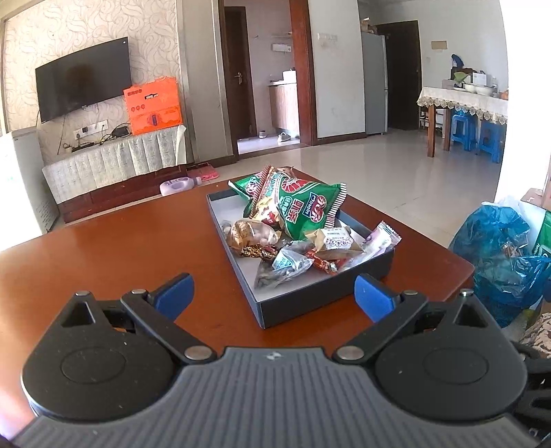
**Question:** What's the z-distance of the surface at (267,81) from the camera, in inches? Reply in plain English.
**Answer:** The estimated depth of the surface at (267,81) from the camera is 142.4 in.

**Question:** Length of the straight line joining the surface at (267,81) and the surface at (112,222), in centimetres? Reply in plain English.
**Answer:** Between the surface at (267,81) and the surface at (112,222), the distance is 377.9 cm.

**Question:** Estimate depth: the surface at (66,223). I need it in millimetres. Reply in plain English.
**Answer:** The surface at (66,223) is at a depth of 1611 mm.

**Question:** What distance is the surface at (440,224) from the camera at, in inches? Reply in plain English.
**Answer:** The range from the camera to the surface at (440,224) is 47.3 in.

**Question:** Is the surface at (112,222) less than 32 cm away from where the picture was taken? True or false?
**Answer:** False

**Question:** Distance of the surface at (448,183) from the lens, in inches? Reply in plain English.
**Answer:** The surface at (448,183) has a depth from the camera of 66.8 in.

